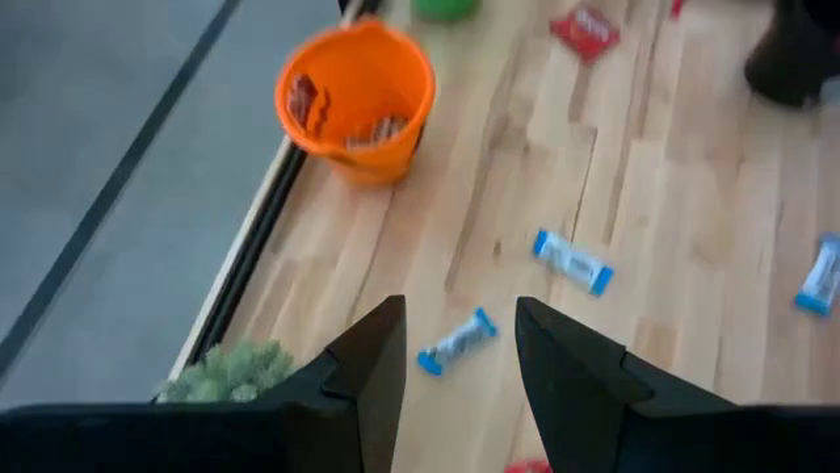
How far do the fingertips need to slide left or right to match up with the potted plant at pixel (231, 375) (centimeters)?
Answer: 17.5 centimetres to the left.
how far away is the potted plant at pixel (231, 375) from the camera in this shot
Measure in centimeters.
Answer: Close to 36.2 centimetres.
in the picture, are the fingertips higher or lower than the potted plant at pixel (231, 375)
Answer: The fingertips are higher in the picture.
